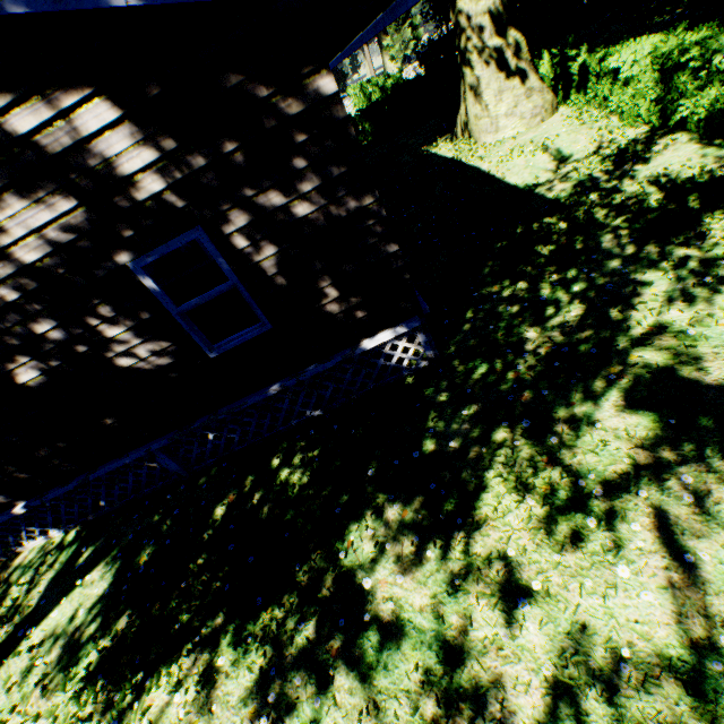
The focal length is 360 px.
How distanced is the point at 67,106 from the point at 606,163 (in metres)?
10.6

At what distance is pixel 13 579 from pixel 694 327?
11.7m

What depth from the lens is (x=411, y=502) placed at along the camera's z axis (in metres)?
4.54

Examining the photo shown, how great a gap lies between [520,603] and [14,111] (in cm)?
666

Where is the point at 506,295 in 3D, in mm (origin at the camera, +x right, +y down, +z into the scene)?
(2689, -1234, 6750)

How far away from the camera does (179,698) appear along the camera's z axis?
3.96m

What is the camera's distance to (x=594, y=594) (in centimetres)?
320

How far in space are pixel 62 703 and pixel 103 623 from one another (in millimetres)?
820

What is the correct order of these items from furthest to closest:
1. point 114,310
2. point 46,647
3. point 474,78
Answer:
point 474,78 > point 46,647 > point 114,310

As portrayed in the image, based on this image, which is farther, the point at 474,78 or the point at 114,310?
the point at 474,78

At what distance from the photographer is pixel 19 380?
16.5 ft

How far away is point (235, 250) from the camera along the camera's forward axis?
4.54m

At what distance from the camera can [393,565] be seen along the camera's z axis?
409 cm

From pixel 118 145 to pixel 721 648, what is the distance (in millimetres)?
6875

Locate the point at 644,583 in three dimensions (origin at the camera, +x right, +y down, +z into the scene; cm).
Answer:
(244, 191, 312)

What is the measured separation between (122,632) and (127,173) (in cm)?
581

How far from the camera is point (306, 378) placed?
5.72 metres

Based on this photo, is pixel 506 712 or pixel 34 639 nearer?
pixel 506 712

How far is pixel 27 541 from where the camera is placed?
7.04 meters

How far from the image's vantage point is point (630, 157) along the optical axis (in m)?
8.42

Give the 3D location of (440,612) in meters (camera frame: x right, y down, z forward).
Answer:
(0.78, 2.48, 3.58)

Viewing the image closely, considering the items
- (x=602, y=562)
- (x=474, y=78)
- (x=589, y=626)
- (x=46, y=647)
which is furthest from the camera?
(x=474, y=78)

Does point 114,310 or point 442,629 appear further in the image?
point 114,310
